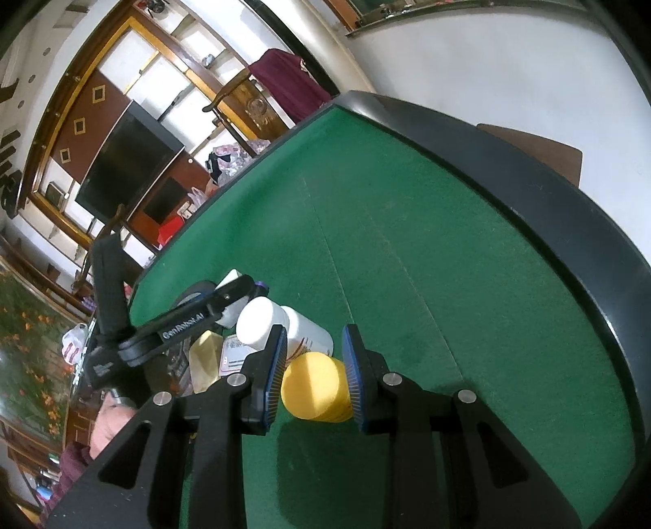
**Question:** Which of the white pill bottle at (309,335) and the small labelled box at (234,352) is at the greater distance from the camera? Return JSON.
**Answer:** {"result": "small labelled box"}

**Question:** Can you estimate how far the point at (163,177) is from the small labelled box at (234,352) in millimetres? Return JSON.
**Answer:** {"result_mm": 2363}

**Question:** How far back from the lens is the yellow cylinder at (315,385) in millimetres? Return JSON.
**Answer:** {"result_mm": 123}

**Question:** Need the closer of the point at (380,401) and the point at (501,247) to the camera. Return JSON.
**Answer:** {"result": "point at (380,401)"}

**Question:** Out of the point at (179,231) and the point at (294,390), which is closer in? Return JSON.
**Answer:** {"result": "point at (294,390)"}

**Question:** Who's closer to the camera, the point at (445,352) or the point at (163,177)? Return JSON.
**Answer:** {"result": "point at (445,352)"}

**Question:** If you measured straight from the yellow cylinder at (315,385) to the white pill bottle at (309,335) with a ruler, what would you get in millimetres? Return JSON.
**Answer:** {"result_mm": 33}

